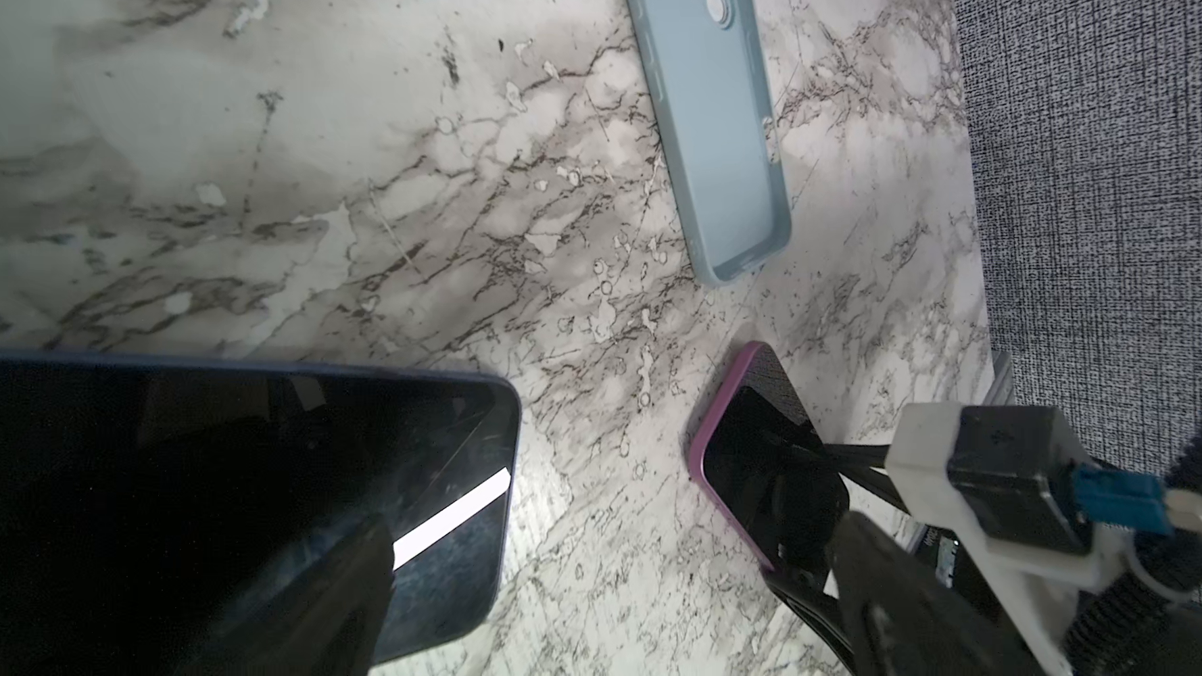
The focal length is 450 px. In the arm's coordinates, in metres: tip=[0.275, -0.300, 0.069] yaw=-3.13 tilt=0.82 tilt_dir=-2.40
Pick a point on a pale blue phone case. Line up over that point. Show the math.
Pale blue phone case: pixel (702, 57)
Going straight down, the gripper lands at: (489, 468)
Error right in the image ≈ 0.102 m
Error up in the image ≈ 0.152 m
Image right, in the arm's axes = (cos(yaw), sin(yaw)) = (cos(-3.13), sin(-3.13)) = (-1.000, -0.012)
Image up, in the arm's axes = (-sin(yaw), cos(yaw)) = (0.012, -1.000)
Move = error right × image right + error up × image up = 0.102 × (-1.000, -0.012) + 0.152 × (0.012, -1.000) = (-0.100, -0.153) m
Goal = tip + move = (0.275, -0.300) + (-0.100, -0.153) = (0.175, -0.453) m
Distance to move = √((-0.100)² + (-0.153)²) = 0.183 m
Lined up already (within 0.02 m)? 0.183 ≥ 0.02, so no
